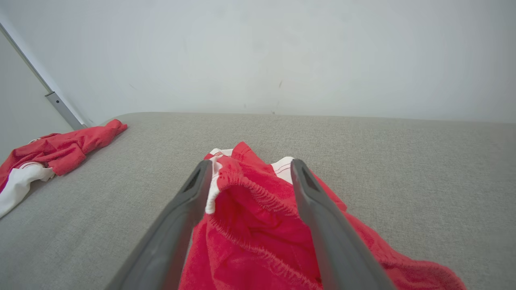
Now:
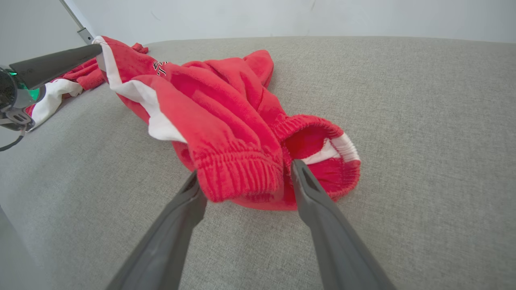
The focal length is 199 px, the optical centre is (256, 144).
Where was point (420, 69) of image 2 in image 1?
[381, 160]
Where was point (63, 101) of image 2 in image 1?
[32, 188]
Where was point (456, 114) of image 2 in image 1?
[417, 209]
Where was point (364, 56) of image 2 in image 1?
[333, 145]
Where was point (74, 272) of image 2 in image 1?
out of view
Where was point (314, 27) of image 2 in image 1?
[283, 100]
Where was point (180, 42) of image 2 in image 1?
[160, 118]
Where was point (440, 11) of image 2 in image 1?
[385, 89]
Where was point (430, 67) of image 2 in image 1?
[388, 156]
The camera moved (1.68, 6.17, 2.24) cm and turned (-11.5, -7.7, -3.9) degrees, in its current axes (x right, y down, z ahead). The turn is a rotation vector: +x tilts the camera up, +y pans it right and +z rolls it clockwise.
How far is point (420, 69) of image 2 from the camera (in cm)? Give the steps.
Same point in image 1: (381, 160)
Lens distortion: too large to triangulate
Depth by eye ≈ 19.8 cm
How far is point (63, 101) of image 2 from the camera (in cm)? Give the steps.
Same point in image 1: (32, 188)
Lens distortion: too large to triangulate
Depth by eye ≈ 37.7 cm
